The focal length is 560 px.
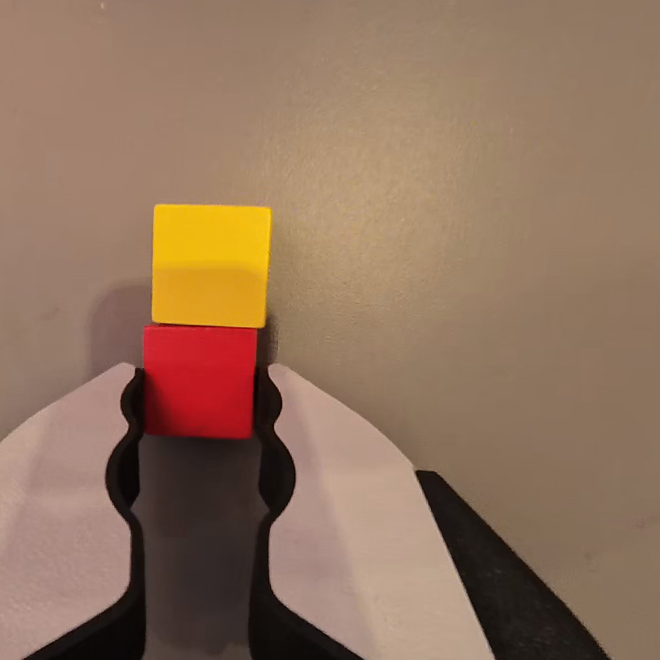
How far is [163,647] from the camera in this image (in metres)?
0.151

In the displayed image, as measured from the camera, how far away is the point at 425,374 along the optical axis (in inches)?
6.00

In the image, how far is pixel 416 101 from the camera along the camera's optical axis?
0.481ft

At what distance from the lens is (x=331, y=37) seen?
143 mm

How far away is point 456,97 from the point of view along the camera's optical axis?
148 mm

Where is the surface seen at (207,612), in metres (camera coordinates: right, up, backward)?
(-0.036, -0.083, -0.151)

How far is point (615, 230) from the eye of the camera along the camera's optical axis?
15.4 centimetres

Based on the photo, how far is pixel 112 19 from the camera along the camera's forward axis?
0.137 metres

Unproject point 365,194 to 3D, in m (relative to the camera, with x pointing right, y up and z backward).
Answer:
(0.006, 0.032, -0.147)

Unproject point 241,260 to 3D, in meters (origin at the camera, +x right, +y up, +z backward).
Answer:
(-0.020, 0.014, -0.120)

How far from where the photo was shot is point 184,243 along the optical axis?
11.8 centimetres

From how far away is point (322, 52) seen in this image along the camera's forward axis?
0.143 metres
